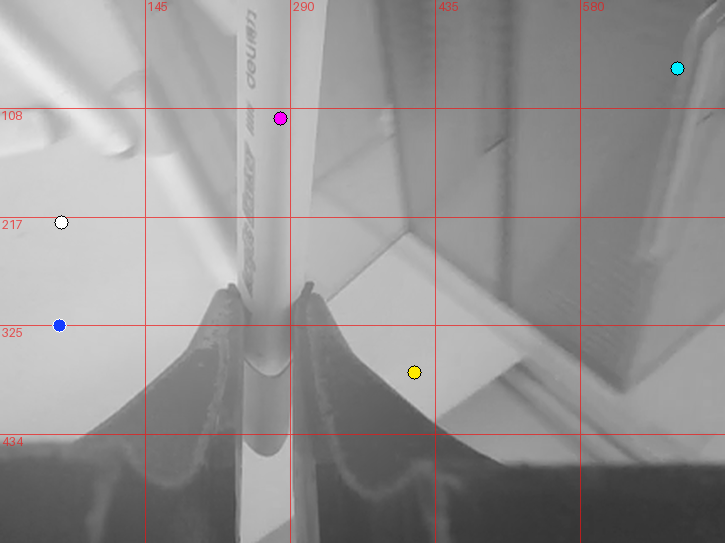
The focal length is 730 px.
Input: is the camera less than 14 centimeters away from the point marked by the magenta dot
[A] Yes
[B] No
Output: [A] Yes
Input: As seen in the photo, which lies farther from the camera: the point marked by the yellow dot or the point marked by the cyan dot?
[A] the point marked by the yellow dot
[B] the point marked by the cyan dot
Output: [A] the point marked by the yellow dot
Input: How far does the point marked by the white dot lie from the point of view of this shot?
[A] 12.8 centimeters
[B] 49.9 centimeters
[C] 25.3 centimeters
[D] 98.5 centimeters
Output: [C] 25.3 centimeters
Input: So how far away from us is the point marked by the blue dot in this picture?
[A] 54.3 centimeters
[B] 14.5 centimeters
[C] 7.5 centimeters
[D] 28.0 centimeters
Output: [D] 28.0 centimeters
